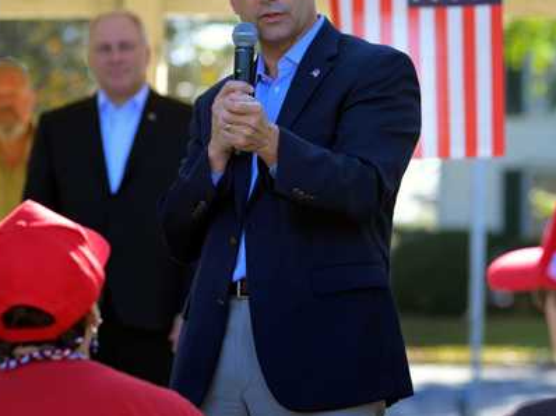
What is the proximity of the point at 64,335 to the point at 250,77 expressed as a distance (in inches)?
74.7

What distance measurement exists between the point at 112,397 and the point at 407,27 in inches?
325

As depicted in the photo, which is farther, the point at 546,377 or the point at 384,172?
the point at 546,377

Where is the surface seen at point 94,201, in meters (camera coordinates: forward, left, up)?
(13.46, 0.72, 0.02)

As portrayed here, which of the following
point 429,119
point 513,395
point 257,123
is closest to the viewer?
point 257,123

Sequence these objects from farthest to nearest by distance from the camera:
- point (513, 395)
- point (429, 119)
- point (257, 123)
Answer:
1. point (513, 395)
2. point (429, 119)
3. point (257, 123)

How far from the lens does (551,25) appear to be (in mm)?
54756

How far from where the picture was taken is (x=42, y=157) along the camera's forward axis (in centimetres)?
1371

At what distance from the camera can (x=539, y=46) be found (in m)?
54.9

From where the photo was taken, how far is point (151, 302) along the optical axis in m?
13.2

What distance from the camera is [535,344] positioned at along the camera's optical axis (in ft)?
202

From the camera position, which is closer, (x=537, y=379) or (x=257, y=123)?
(x=257, y=123)

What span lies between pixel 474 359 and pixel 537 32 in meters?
21.9

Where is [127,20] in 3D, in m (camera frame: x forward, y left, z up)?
(13.85, 0.60, 0.75)

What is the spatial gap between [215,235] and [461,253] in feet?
218

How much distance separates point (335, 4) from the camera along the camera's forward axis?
14.8 meters

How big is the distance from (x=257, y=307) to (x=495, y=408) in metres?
31.3

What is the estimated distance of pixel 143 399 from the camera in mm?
6643

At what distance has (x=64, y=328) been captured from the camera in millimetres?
6722

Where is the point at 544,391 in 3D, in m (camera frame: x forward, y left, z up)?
(45.13, -3.49, -2.41)

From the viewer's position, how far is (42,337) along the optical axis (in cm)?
669

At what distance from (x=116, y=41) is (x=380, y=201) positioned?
507cm

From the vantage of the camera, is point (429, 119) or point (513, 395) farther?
point (513, 395)
